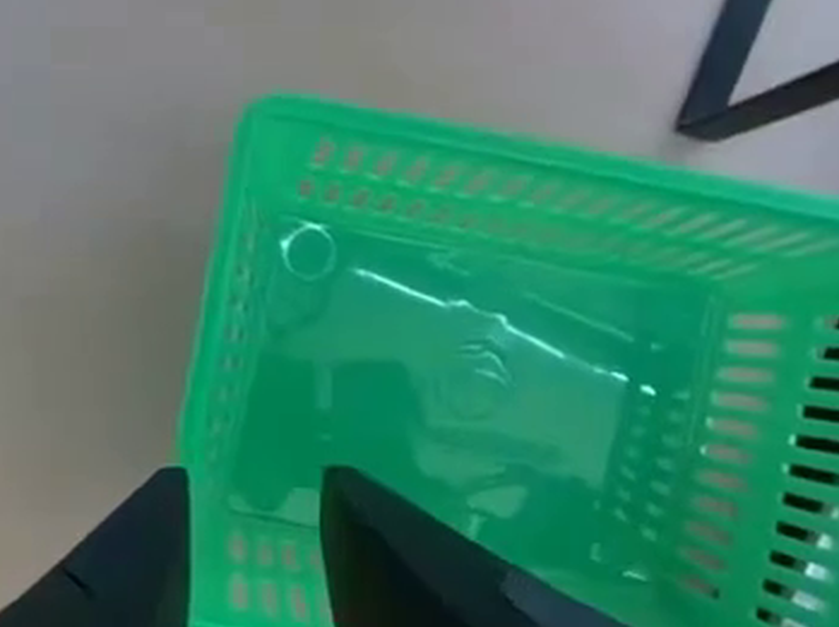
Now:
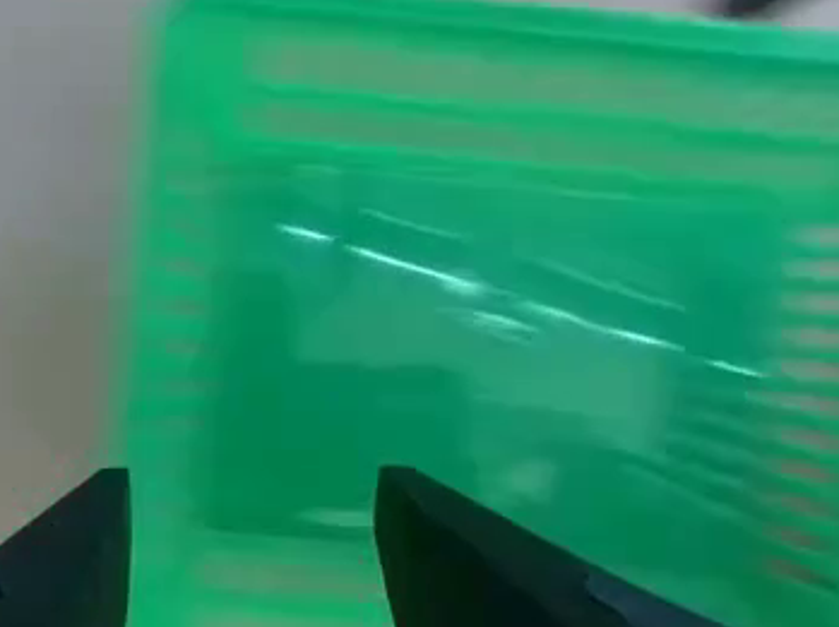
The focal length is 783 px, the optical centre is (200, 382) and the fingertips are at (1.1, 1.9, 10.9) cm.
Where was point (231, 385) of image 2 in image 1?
[256, 393]
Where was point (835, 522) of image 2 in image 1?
[733, 547]
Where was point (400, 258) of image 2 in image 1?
[413, 303]
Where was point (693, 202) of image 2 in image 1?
[638, 284]
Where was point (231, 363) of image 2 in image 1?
[258, 375]
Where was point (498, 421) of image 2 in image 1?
[478, 443]
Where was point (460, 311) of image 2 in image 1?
[459, 349]
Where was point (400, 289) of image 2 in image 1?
[410, 328]
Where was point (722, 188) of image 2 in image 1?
[662, 276]
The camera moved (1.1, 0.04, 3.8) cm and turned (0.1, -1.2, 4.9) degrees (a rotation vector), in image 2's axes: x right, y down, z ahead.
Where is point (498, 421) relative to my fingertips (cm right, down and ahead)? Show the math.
Same point in image 1: (478, 443)
Lens distortion: small
Without the rotation = (478, 443) rotated by (-0.1, 1.2, -4.9) degrees = (501, 420)
Shift in x = 501 - 498 = 3 px, too small to triangulate
Depth ≈ 16.7 cm
Right of the camera = (x - centre x) × depth / focal length = (498 - 200) × 16.7 / 783 = 6.4 cm
Down from the camera = (y - centre y) × depth / focal length = (421 - 382) × 16.7 / 783 = 0.8 cm
From the fingertips = (right, down, depth) - fingertips = (6.4, 0.8, 16.7) - (1.1, 1.9, 10.9) = (5.3, -1.1, 5.8) cm
Between the fingers? no
